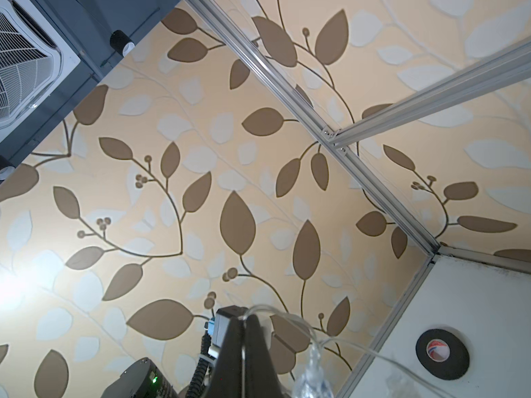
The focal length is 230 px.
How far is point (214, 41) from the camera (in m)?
0.60
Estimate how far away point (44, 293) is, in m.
0.54
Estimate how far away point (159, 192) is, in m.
0.58
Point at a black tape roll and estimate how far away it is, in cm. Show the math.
Pixel: (446, 366)
Edge pixels: (427, 370), (458, 338)
Apparent size = √((458 - 427)² + (370 - 338)²) = 45 px
Physical size ≈ 8.9 cm
Depth = focal length · physical size / apparent size = 230 · 8.9 / 45 = 45.5 cm
